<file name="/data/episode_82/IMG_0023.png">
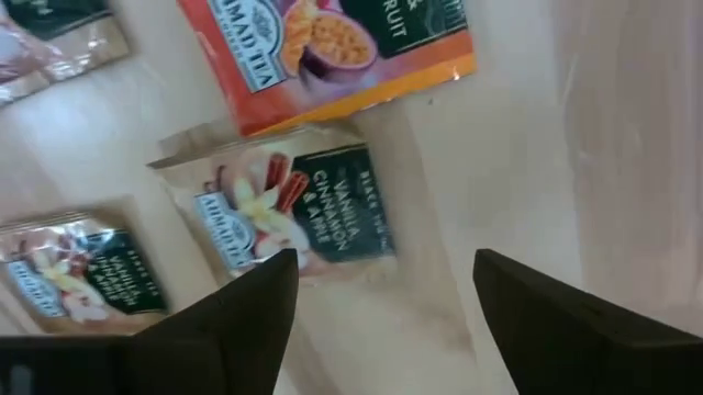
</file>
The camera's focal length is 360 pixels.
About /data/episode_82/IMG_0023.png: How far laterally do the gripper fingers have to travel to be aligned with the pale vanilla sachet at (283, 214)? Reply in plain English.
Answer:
36 mm to the left to line up with the pale vanilla sachet at (283, 214).
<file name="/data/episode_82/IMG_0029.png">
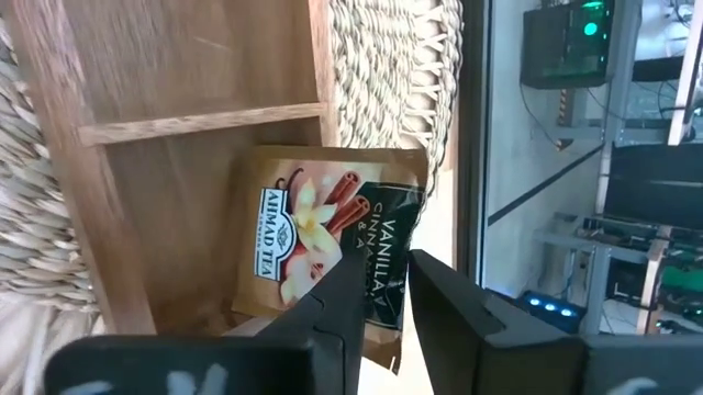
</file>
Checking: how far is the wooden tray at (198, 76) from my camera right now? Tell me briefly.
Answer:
Looks like 131 mm.
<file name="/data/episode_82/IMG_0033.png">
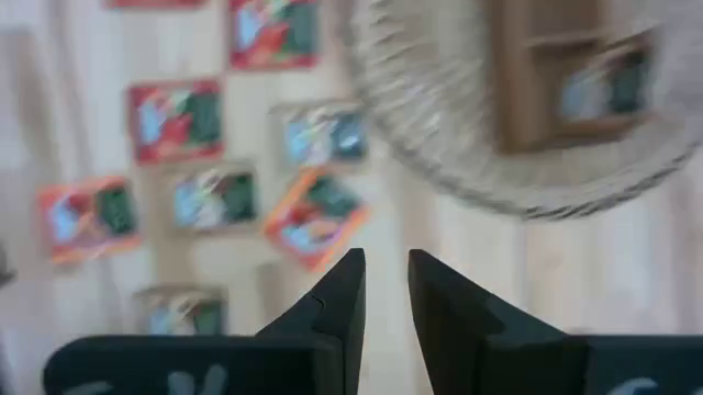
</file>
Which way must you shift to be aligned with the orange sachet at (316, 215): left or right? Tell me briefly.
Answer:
I'm going with left.
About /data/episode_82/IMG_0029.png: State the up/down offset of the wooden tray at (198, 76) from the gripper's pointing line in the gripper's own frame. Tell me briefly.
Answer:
It's 52 mm up.
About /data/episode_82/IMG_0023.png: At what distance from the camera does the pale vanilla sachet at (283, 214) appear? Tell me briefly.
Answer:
Roughly 136 mm.
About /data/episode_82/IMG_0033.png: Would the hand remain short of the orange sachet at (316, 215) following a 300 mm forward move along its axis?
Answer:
No
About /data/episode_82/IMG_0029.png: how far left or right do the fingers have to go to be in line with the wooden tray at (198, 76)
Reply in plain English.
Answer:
67 mm to the left to line up with the wooden tray at (198, 76).
